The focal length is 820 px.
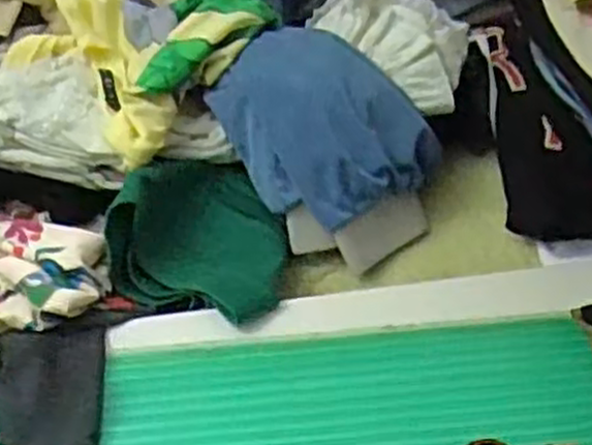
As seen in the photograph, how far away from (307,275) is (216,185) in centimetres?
11.0

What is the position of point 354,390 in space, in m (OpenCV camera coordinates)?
(0.043, 0.122, 0.593)

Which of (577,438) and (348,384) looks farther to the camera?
(348,384)

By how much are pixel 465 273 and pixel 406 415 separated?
15.7 centimetres

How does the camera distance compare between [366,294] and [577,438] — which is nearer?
[577,438]

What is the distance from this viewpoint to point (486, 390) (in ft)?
1.885

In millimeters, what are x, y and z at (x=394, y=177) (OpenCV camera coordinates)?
(82, -37, 678)

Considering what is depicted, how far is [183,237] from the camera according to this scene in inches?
26.69

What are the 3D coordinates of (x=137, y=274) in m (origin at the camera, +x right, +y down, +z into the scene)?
(-0.126, 0.042, 0.652)

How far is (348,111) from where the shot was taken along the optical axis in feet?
2.198

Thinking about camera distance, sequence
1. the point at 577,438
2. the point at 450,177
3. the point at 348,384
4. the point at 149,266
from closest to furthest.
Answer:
the point at 577,438, the point at 348,384, the point at 149,266, the point at 450,177

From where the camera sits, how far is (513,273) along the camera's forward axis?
676 mm

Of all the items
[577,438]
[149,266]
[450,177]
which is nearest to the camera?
[577,438]

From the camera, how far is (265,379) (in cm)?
59.7

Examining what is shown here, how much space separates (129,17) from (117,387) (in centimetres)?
34.6

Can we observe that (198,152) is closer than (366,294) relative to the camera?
No

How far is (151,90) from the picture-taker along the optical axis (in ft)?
2.219

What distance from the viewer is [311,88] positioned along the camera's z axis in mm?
673

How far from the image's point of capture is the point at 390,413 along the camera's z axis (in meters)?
0.582

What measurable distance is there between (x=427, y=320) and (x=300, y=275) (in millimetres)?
126

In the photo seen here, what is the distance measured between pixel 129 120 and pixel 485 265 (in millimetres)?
322

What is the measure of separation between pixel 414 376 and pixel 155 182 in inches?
10.82

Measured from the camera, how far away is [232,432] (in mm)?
574
